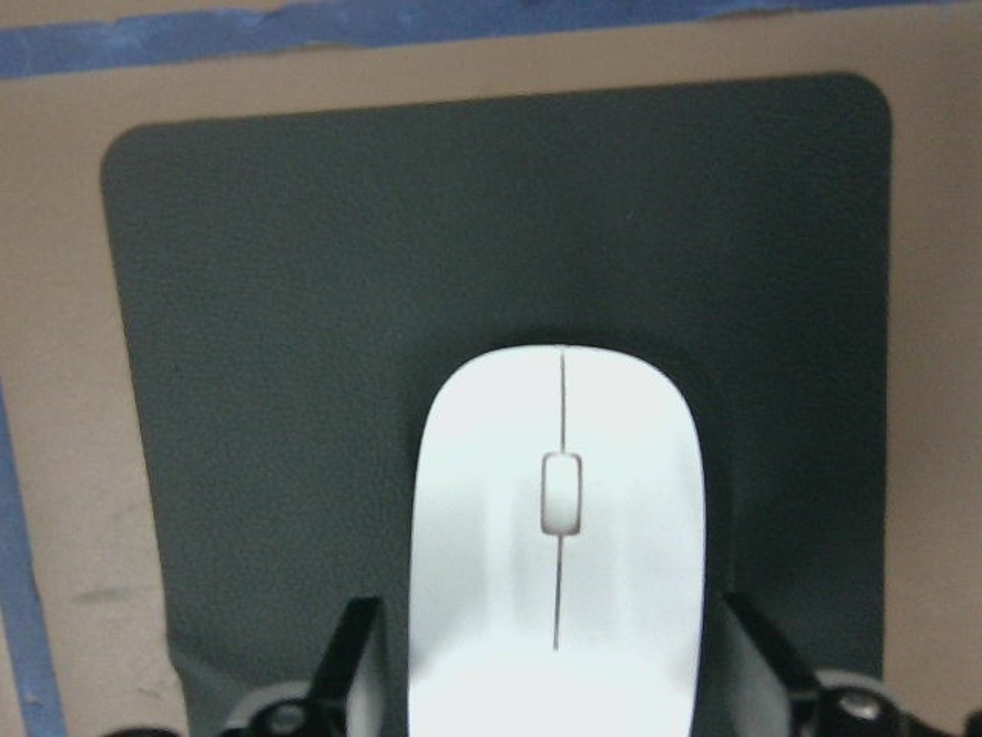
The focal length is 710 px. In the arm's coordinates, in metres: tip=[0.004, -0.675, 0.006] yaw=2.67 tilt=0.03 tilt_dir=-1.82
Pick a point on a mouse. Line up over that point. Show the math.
Mouse: pixel (557, 561)
Spot straight below the gripper: (547, 627)
Gap right in the picture ~ 0.002 m
Gap up in the picture ~ 0.021 m
Picture right, in the arm's axes = (cos(yaw), sin(yaw)) = (cos(2.67), sin(2.67)) = (-0.891, 0.454)
Picture up, in the arm's axes = (-sin(yaw), cos(yaw)) = (-0.454, -0.891)
Move = gap right * picture right + gap up * picture up = 0.002 * (-0.891, 0.454) + 0.021 * (-0.454, -0.891) = (-0.011, -0.018) m
Goal = tip + move = (0.004, -0.675) + (-0.011, -0.018) = (-0.007, -0.693) m
Length of the move = sqrt((-0.011)**2 + (-0.018)**2) = 0.021 m
Lined up already (within 0.02 m)? 0.021 >= 0.02, so no
